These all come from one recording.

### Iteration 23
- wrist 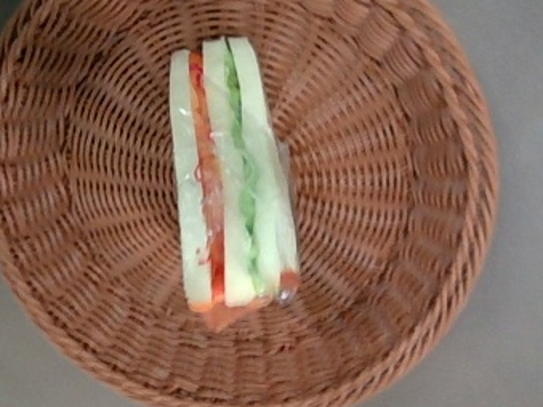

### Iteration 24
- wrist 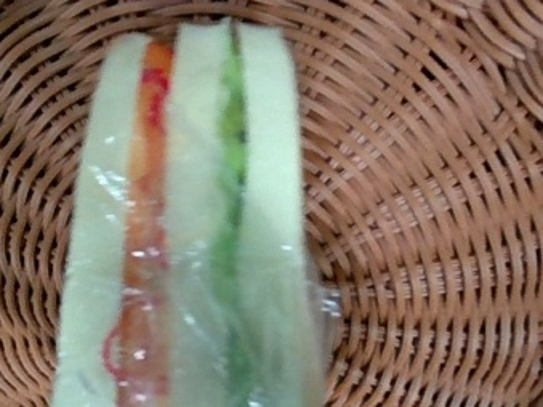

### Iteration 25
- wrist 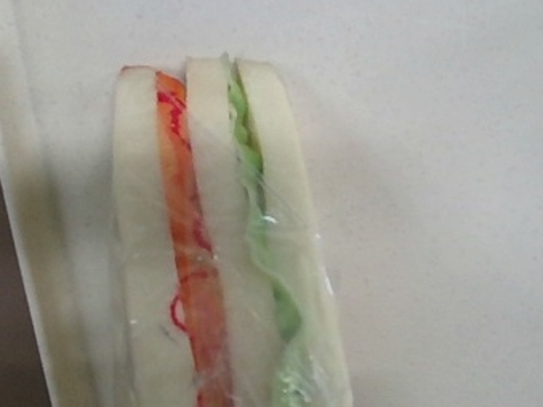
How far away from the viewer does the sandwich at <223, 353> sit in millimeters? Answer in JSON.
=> {"result_mm": 131}
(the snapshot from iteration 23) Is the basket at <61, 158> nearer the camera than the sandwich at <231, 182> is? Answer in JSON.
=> {"result": false}
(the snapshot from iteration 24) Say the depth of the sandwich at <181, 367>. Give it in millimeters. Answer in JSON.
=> {"result_mm": 123}
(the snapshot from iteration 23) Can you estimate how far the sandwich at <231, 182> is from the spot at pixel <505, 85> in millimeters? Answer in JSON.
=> {"result_mm": 174}
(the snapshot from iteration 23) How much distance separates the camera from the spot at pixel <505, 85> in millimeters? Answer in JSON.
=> {"result_mm": 359}
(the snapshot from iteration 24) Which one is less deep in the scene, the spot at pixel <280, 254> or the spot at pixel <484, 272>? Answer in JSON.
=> {"result": "spot at pixel <280, 254>"}
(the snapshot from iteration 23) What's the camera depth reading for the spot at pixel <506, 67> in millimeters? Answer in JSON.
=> {"result_mm": 356}
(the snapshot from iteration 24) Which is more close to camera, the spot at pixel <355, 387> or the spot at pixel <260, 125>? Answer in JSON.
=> {"result": "spot at pixel <260, 125>"}
